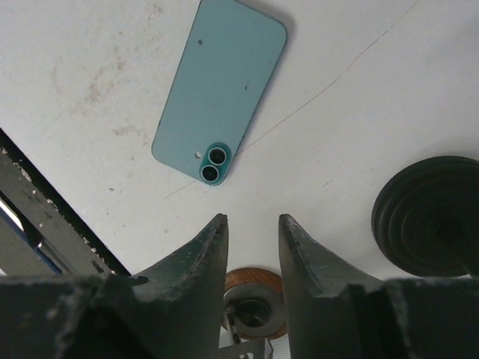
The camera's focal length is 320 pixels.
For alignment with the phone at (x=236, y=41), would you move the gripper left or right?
left
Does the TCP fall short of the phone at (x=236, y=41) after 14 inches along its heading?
no
